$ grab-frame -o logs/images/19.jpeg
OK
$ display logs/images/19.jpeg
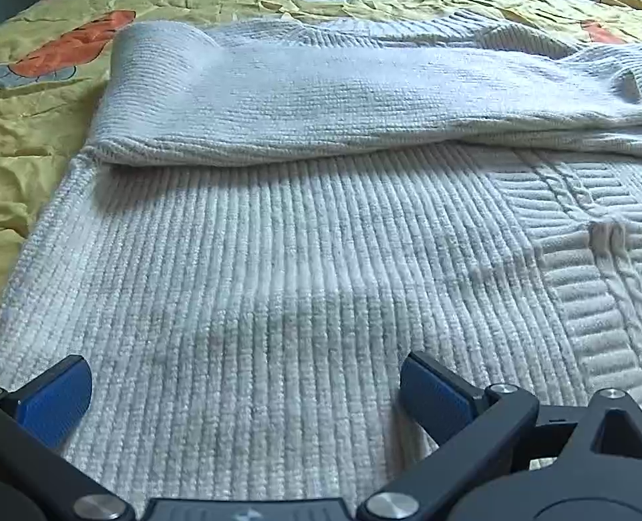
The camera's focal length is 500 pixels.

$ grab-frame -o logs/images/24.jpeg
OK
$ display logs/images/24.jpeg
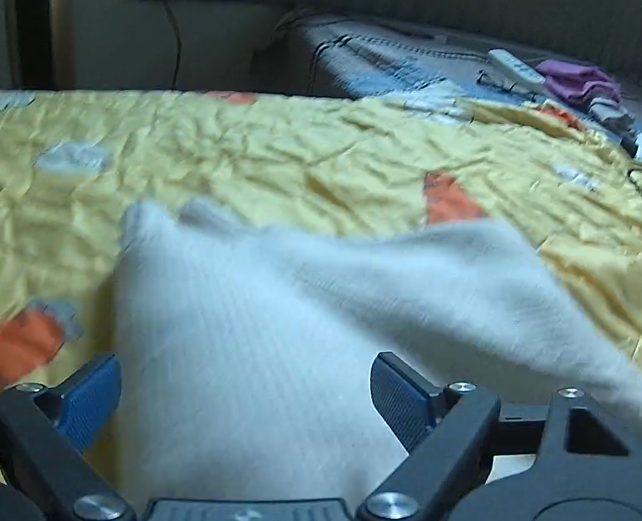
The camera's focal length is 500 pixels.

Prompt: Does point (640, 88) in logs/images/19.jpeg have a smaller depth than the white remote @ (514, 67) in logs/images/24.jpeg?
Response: yes

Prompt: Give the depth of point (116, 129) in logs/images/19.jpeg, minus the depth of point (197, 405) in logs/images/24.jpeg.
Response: 6 centimetres

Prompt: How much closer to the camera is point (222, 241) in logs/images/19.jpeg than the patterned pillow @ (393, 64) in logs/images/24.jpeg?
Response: 70 centimetres

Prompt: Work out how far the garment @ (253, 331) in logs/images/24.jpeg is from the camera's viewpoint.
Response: roughly 21 centimetres

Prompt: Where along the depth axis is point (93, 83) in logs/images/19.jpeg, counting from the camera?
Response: roughly 34 centimetres

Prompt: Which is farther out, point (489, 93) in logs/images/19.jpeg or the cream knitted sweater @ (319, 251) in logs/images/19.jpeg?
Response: point (489, 93) in logs/images/19.jpeg

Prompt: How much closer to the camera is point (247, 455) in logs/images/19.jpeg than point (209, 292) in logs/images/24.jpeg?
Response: 10 centimetres

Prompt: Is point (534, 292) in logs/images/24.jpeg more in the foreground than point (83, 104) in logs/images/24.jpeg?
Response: yes

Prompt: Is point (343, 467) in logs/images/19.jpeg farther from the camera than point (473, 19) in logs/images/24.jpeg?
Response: no

